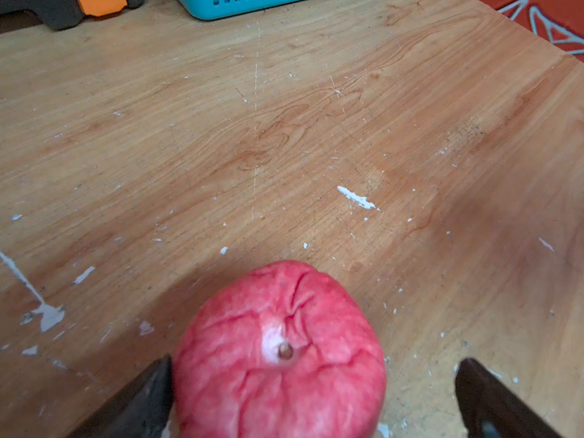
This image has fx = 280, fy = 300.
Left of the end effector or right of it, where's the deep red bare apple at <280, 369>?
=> Easy: left.
